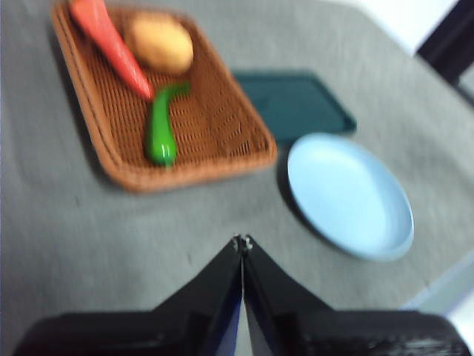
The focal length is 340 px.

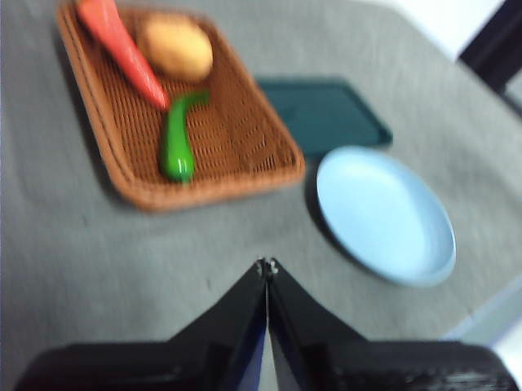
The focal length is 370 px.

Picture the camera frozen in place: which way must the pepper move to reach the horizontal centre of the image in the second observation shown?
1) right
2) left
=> 1
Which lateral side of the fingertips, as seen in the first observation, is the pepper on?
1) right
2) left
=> 2
